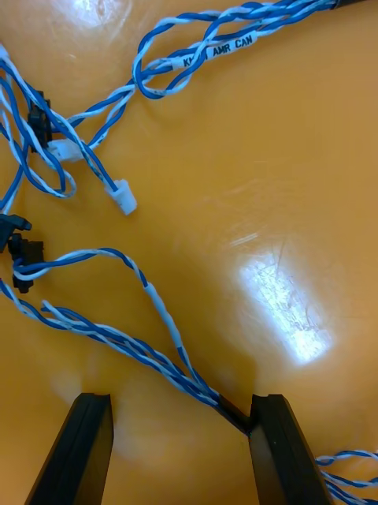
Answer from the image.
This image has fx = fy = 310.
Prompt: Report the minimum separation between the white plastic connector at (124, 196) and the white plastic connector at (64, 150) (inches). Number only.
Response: 0.4

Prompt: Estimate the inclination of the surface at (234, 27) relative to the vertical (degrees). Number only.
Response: 79

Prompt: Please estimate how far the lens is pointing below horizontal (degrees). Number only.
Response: 74

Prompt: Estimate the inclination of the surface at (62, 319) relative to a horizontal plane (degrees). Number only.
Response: 3

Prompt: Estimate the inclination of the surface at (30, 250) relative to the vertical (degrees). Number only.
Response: 54

